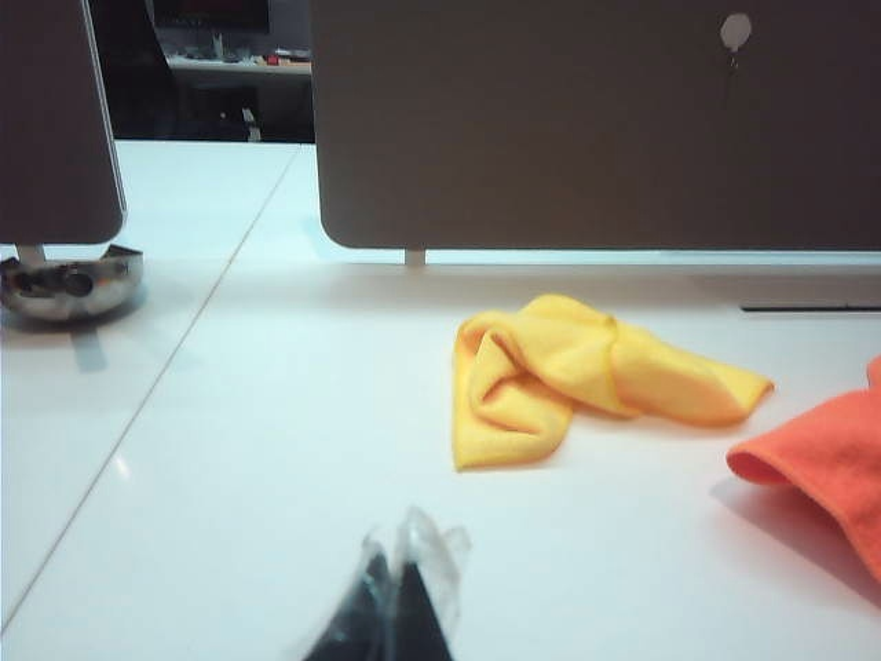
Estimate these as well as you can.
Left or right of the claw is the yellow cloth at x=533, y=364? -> Right.
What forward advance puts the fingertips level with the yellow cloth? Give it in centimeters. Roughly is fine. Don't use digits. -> Thirty-one centimetres.
